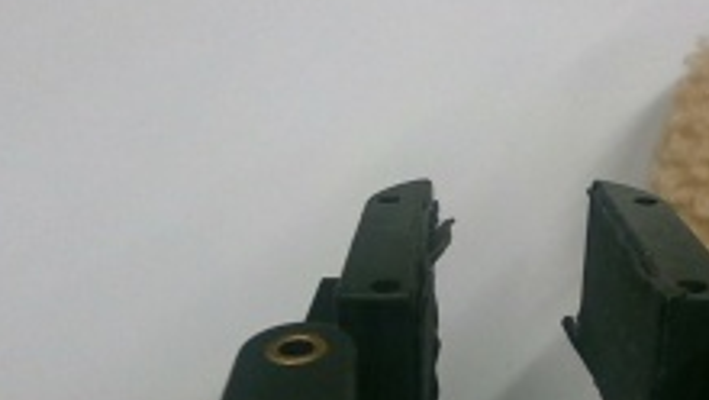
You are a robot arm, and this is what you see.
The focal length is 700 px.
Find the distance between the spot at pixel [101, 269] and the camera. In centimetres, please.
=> 16.5 cm.
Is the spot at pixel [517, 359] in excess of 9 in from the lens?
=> No.
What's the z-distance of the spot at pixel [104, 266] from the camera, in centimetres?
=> 16.6 cm.
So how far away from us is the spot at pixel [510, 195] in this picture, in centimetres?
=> 15.4 cm.
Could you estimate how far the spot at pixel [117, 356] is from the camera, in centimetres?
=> 15.1 cm.
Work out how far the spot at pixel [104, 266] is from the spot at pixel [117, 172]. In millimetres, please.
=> 27 mm.
